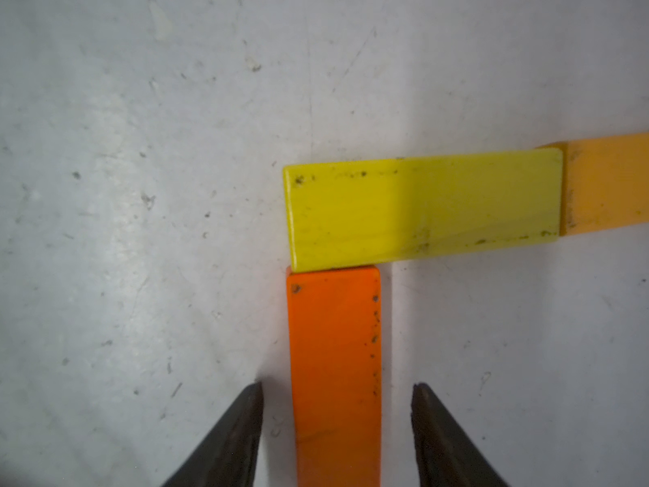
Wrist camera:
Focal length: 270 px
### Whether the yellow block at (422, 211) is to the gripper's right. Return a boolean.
true

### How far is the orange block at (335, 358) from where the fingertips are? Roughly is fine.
roughly 2 cm

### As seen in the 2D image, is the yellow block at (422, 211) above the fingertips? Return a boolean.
true

